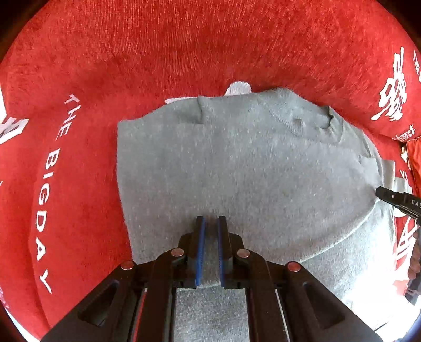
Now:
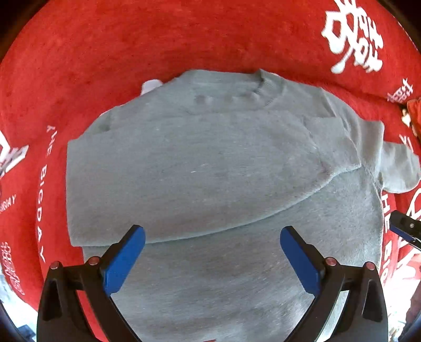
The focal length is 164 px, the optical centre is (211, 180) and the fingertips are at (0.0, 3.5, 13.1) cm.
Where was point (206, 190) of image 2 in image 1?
[324, 212]
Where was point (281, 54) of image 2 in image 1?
[352, 100]
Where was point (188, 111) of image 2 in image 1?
[292, 131]
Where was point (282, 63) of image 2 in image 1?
[347, 105]
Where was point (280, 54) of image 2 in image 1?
[351, 100]
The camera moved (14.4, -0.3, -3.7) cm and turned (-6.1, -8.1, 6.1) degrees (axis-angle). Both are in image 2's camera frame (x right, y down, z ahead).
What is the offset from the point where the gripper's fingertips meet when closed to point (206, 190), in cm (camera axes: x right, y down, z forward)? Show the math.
Match in image 1: (324, 212)
Lens distortion: too large to triangulate
Estimated depth ≈ 16.2 cm
Right of the camera = (x - centre x) * depth / focal length = (206 - 211) * 16.2 / 164 = -0.5 cm
Down from the camera = (y - centre y) * depth / focal length = (190 - 180) * 16.2 / 164 = 1.0 cm
Offset = (right, down, depth) - fingertips = (-0.5, 1.0, 16.2) - (0.0, 3.5, 13.1) = (-0.5, -2.5, 3.1) cm
Between the fingers? no
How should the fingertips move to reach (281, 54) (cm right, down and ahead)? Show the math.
Match in image 1: (352, 100)
Lens distortion: too large to triangulate
Estimated depth ≈ 16.7 cm
Right of the camera ≈ 10.1 cm
Down from the camera ≈ -18.0 cm
Offset = (right, down, depth) - fingertips = (10.1, -18.0, 16.7) - (0.0, 3.5, 13.1) = (10.1, -21.5, 3.6) cm
Between the fingers? no
